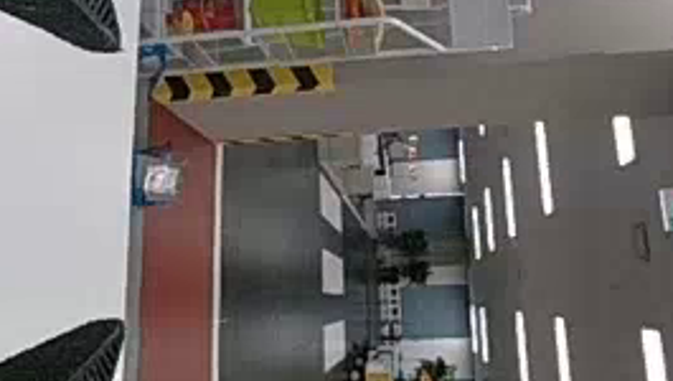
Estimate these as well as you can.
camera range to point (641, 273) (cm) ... 398.3
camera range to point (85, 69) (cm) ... 50.9
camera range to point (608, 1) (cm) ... 220.0
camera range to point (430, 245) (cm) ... 1143.1
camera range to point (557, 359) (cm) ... 644.1
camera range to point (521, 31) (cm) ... 222.2
